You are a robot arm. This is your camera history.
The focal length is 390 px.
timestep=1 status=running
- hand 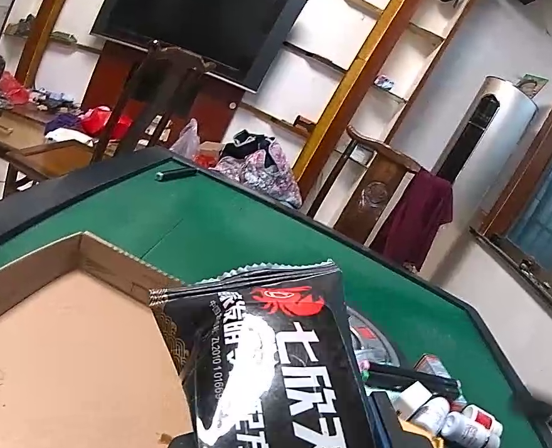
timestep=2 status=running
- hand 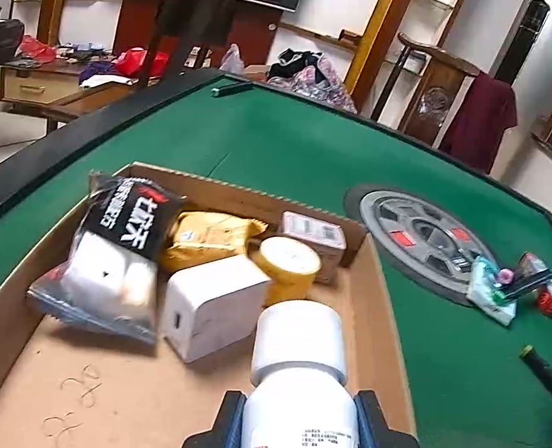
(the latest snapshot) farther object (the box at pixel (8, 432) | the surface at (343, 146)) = surface at (343, 146)
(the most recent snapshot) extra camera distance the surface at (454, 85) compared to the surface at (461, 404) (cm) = 107
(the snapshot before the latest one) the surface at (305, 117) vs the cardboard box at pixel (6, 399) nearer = cardboard box at pixel (6, 399)
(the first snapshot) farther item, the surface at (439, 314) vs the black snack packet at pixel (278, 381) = surface at (439, 314)
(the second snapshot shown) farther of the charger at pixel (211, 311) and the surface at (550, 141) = surface at (550, 141)
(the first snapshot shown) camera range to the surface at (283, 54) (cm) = 229
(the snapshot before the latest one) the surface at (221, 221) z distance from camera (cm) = 63
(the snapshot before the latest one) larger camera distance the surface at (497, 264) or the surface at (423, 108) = surface at (423, 108)
